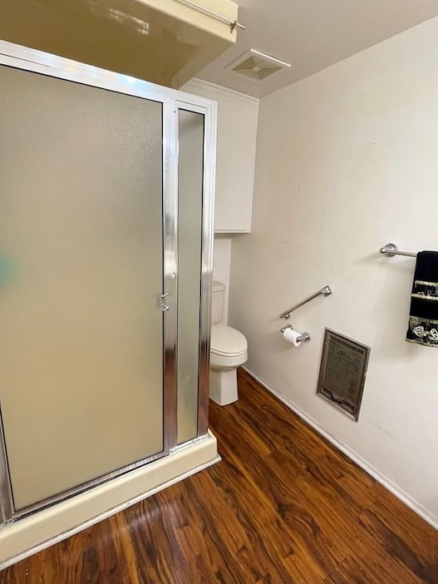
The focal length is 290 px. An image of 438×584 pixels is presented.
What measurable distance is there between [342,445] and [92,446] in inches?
58.0

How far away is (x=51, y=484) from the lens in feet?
4.61

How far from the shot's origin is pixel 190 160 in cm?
137

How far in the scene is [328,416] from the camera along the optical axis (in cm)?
198

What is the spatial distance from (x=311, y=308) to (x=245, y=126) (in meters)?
1.52

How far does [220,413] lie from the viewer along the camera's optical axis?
2216mm

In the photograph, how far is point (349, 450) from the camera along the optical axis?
187 centimetres

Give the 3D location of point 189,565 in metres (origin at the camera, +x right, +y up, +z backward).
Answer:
(-0.12, -1.12, -1.31)

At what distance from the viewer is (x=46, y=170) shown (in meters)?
1.08

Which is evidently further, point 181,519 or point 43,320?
point 181,519

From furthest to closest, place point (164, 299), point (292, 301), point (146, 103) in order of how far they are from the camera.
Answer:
point (292, 301) → point (164, 299) → point (146, 103)

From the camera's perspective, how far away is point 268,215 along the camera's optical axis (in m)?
2.30

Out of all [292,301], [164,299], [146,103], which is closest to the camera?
[146,103]

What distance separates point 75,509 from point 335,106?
2504mm

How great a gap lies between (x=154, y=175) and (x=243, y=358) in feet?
4.73

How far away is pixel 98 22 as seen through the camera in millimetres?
1236

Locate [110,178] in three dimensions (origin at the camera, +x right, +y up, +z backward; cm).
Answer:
(-44, 47, -119)

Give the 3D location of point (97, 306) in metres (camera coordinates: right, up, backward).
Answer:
(-0.52, -0.06, -1.30)

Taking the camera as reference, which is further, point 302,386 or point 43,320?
point 302,386

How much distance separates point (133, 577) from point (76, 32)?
236 centimetres

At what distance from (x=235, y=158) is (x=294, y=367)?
169 centimetres

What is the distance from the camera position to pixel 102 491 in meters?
1.49

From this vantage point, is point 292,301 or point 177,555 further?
point 292,301
